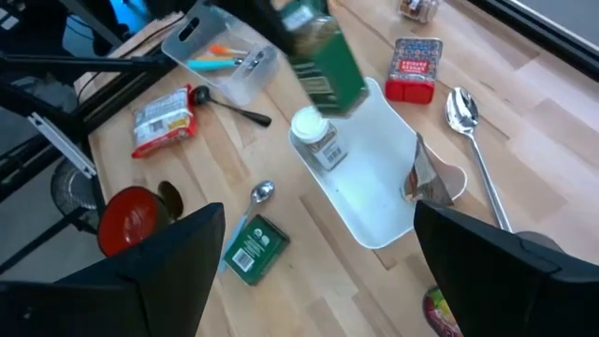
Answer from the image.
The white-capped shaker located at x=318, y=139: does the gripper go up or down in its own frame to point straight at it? Down.
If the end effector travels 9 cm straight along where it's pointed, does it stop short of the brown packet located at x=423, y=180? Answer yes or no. Yes.
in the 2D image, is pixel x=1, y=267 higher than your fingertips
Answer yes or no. No.
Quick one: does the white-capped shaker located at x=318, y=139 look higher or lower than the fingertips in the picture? Higher.
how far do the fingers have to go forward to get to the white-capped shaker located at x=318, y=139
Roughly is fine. 26 cm.
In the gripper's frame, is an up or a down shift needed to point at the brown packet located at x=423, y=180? Down.
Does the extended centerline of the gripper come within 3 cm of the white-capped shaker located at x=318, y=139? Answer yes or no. No.
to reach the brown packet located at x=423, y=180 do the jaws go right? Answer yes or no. Yes.
